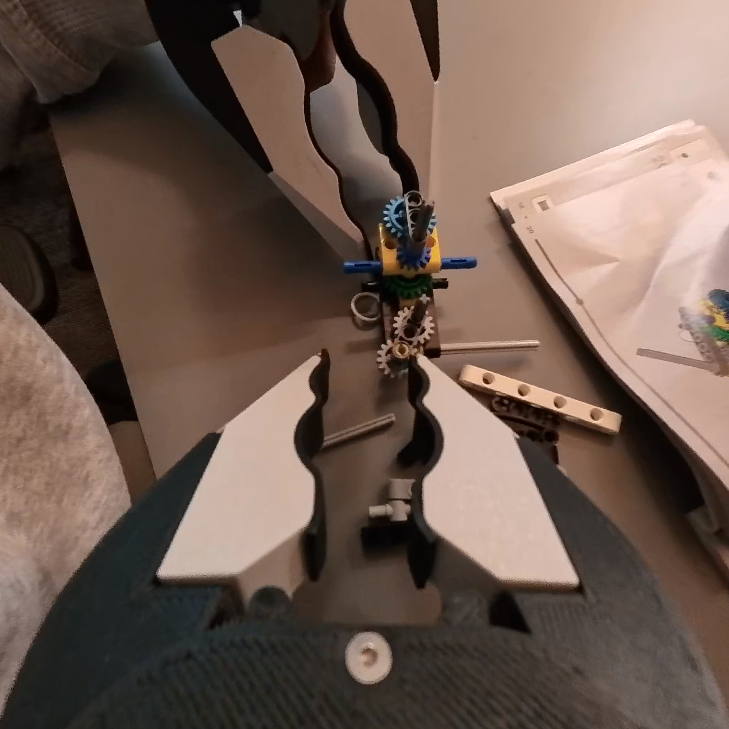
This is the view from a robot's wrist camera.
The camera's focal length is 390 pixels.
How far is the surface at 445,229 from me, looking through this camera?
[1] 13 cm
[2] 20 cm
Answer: 2
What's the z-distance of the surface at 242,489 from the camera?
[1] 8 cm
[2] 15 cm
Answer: 1
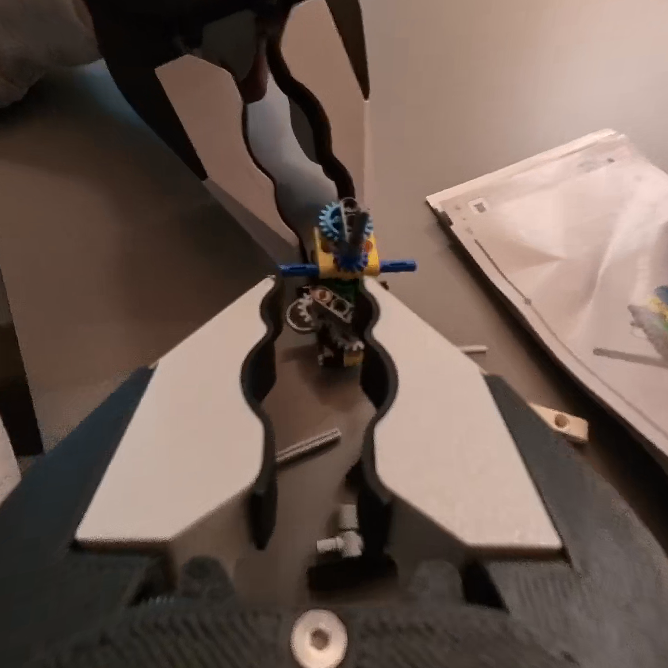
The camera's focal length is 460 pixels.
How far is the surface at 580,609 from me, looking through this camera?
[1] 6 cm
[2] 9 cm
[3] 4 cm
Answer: 1
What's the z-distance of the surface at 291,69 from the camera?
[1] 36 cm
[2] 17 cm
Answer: 2
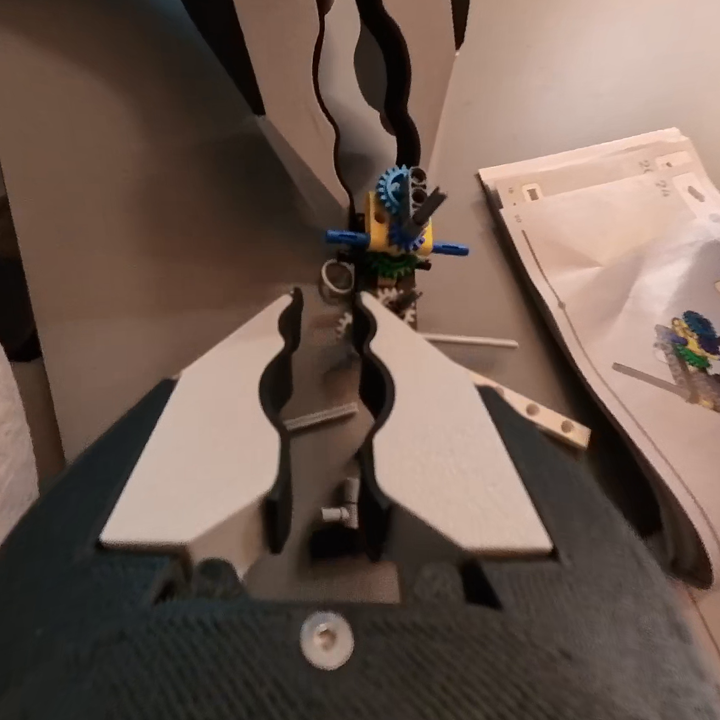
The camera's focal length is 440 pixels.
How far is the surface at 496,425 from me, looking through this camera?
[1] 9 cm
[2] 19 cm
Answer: 1
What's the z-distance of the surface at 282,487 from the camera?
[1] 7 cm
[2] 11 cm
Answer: 1
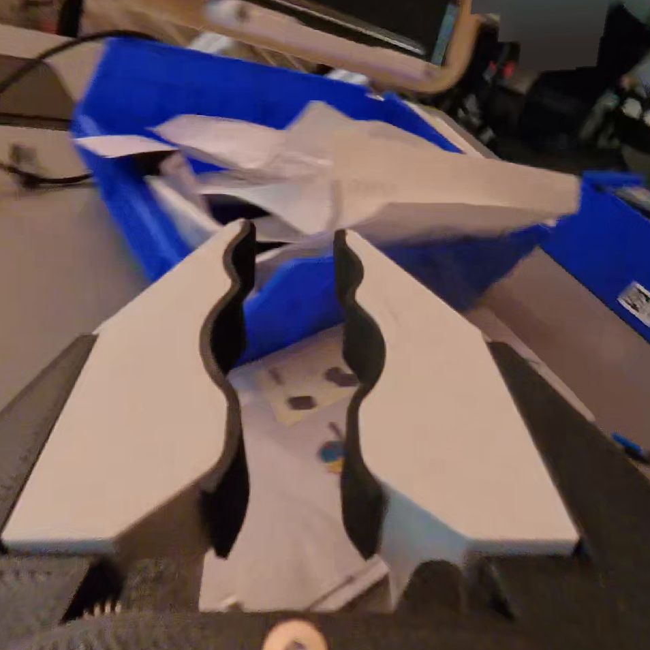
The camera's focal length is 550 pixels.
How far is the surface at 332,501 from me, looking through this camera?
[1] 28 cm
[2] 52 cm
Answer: 1
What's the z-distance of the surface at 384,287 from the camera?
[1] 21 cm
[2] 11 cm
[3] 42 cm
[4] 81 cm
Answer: 2
